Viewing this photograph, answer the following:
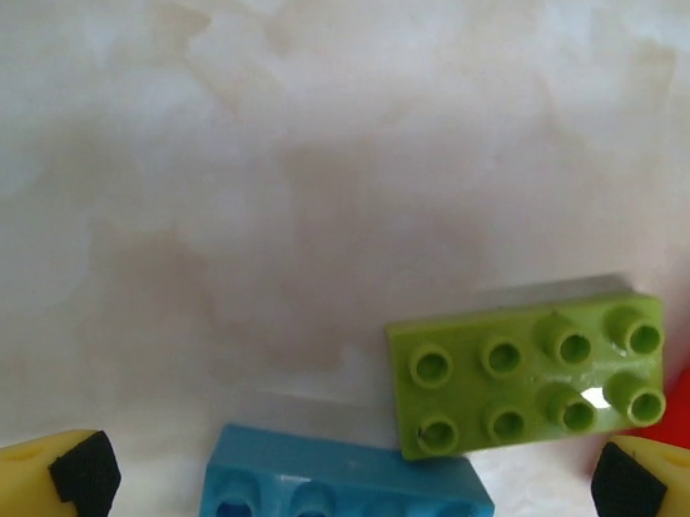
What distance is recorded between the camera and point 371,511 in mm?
104

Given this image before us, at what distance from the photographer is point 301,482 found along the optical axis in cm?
10.3

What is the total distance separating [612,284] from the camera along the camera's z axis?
120 millimetres

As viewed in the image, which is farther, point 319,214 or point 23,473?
point 319,214

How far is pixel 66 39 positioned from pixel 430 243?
0.302 ft

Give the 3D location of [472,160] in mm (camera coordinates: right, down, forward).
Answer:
(30, -23, 115)

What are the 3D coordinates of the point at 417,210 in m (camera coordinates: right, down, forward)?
(0.017, -0.011, 0.116)

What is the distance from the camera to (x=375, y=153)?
0.374ft

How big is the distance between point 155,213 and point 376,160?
0.170 feet

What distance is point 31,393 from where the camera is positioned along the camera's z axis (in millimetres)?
116

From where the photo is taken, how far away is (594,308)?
0.110 m

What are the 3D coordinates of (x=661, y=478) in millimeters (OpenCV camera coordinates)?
(49, 34, 74)

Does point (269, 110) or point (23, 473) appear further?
point (269, 110)

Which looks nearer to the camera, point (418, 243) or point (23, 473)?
point (23, 473)

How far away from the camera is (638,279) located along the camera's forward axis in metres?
0.120

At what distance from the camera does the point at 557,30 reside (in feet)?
0.370

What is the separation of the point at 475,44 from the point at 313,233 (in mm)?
56

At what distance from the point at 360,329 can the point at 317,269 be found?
0.018 m

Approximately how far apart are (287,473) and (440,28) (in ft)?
0.340

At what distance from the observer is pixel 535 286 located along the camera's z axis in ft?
0.390

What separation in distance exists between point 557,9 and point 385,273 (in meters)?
0.071
